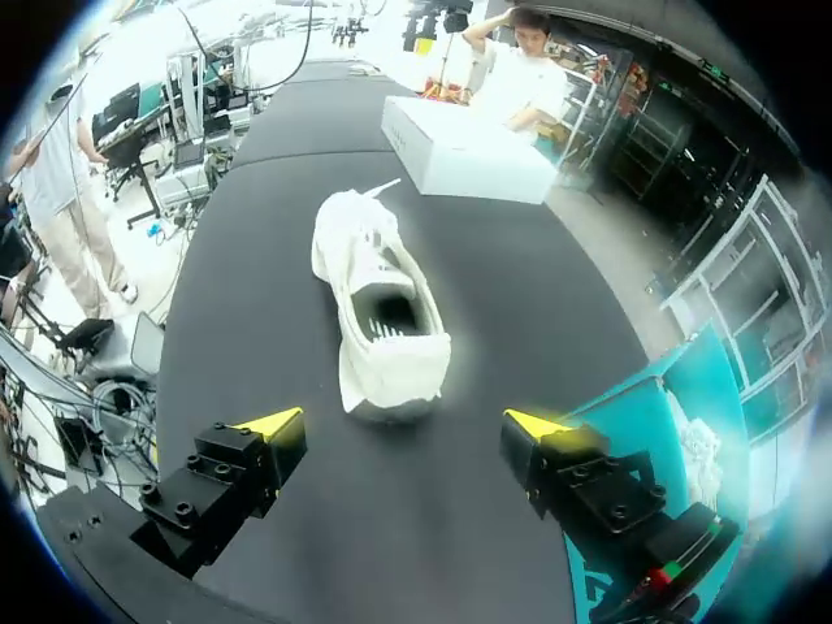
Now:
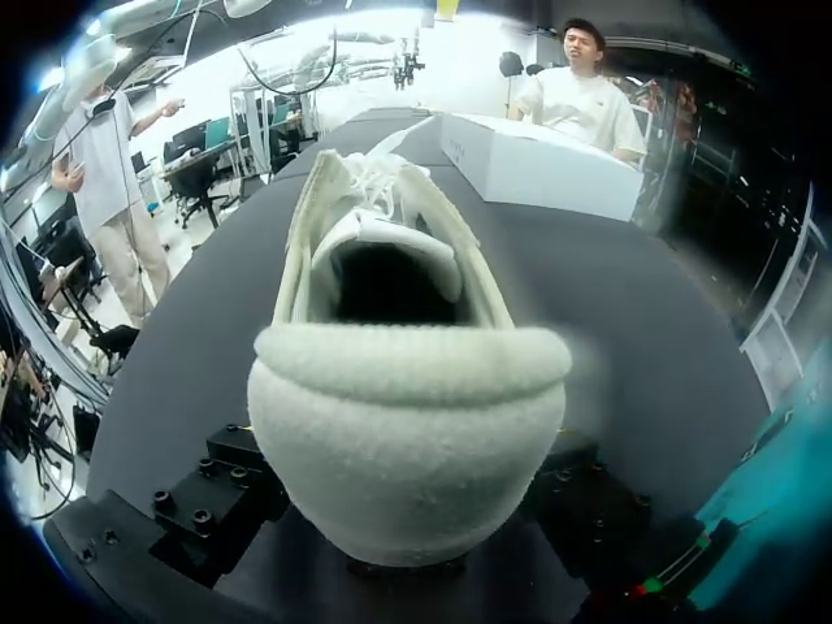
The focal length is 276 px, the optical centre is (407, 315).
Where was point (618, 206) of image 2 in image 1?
[532, 194]
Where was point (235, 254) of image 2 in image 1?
[231, 253]
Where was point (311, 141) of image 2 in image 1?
[242, 98]
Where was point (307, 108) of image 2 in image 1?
[239, 64]
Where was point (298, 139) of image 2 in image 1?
[228, 96]
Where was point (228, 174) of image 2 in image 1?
[154, 136]
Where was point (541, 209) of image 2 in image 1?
[467, 200]
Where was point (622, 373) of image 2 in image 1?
[513, 329]
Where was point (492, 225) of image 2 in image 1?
[428, 220]
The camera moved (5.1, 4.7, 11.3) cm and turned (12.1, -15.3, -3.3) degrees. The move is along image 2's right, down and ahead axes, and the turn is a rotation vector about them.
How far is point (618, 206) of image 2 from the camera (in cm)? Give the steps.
In image 1: (532, 194)
Lens distortion: too large to triangulate
Depth by eye ≈ 32.8 cm
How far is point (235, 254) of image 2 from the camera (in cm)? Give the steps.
In image 1: (231, 253)
Lens distortion: too large to triangulate
Depth by eye ≈ 26.4 cm
